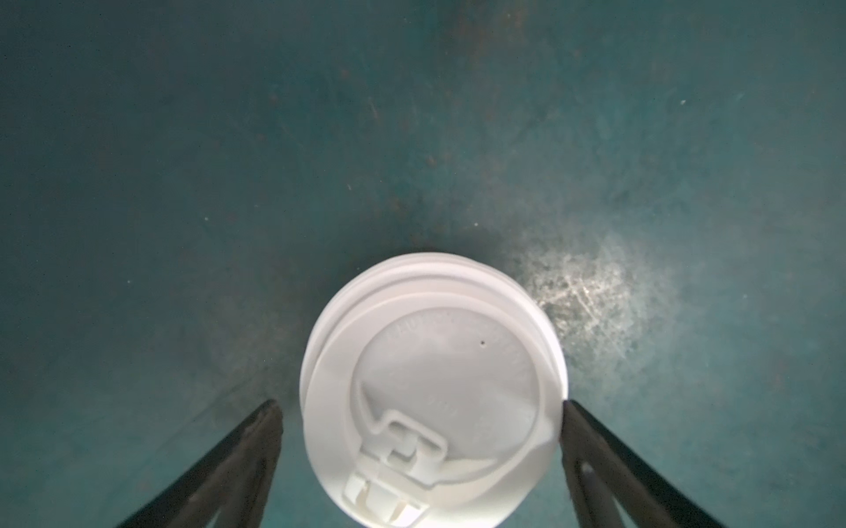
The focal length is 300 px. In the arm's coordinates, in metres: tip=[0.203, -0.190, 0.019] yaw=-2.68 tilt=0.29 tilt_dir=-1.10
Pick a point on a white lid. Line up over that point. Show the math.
White lid: at (433, 376)
Spot straight below the gripper: (419, 423)
Error right in the image ≈ 0.004 m
Error up in the image ≈ 0.019 m
Image right, in the arm's axes = (cos(yaw), sin(yaw)) = (cos(-2.68), sin(-2.68)) = (-0.895, -0.445)
Image up, in the arm's axes = (-sin(yaw), cos(yaw)) = (0.445, -0.895)
Move = error right × image right + error up × image up = 0.004 × (-0.895, -0.445) + 0.019 × (0.445, -0.895) = (0.005, -0.019) m
Goal = tip + move = (0.203, -0.190) + (0.005, -0.019) = (0.208, -0.209) m
Distance to move = √(0.005² + (-0.019)²) = 0.01965 m
Lined up before moving (within 0.02 m)? 0.01965 < 0.02, so yes
